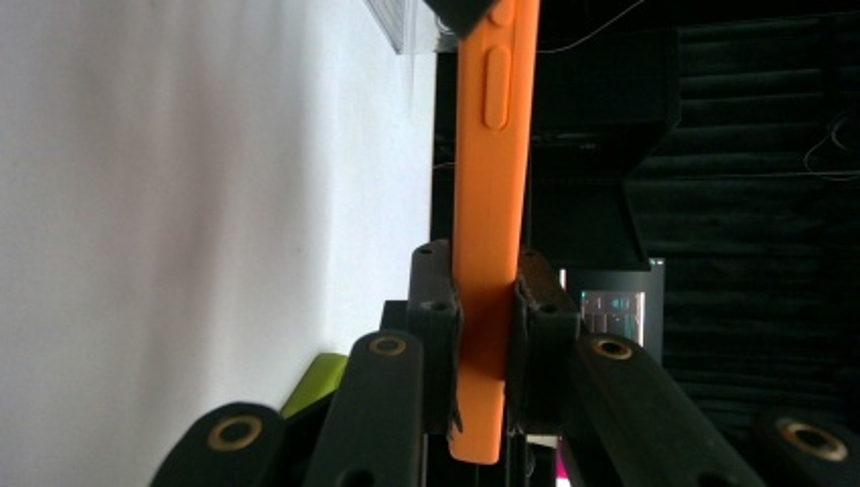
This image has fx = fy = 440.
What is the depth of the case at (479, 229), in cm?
7.9
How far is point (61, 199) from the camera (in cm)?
9.9
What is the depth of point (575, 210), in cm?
122.6
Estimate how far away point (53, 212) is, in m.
0.098
